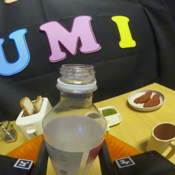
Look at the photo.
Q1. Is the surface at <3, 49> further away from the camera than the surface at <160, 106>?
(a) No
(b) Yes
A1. (b) Yes

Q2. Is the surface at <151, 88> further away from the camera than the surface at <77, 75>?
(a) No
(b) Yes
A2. (b) Yes

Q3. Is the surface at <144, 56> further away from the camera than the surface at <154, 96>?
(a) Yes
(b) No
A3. (a) Yes

